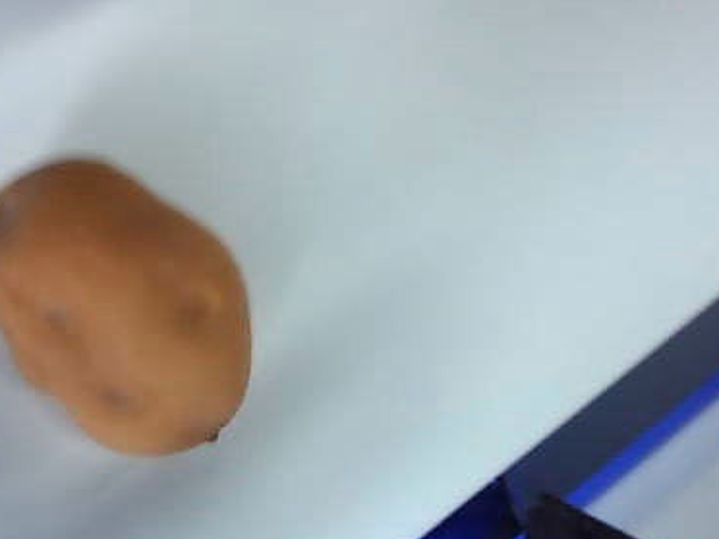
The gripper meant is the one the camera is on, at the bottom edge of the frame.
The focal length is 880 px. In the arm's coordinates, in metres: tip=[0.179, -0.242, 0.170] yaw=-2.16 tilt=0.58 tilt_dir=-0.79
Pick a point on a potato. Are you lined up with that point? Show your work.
Potato: pixel (115, 296)
Spot straight below the gripper: (174, 531)
Offset right in the picture ~ -0.020 m
Offset up in the picture ~ 0.057 m
Picture right, in the arm's axes = (cos(yaw), sin(yaw)) = (cos(-2.16), sin(-2.16)) = (-0.556, -0.831)
Picture up, in the arm's axes = (-sin(yaw), cos(yaw)) = (0.831, -0.556)
Move = offset right * picture right + offset up * picture up = -0.020 * (-0.556, -0.831) + 0.057 * (0.831, -0.556) = (0.058, -0.015) m
Goal = tip + move = (0.179, -0.242) + (0.058, -0.015) = (0.237, -0.257) m
Distance to move = sqrt(0.058**2 + (-0.015)**2) = 0.060 m
Lined up (within 0.02 m)? 0.060 >= 0.02, so no
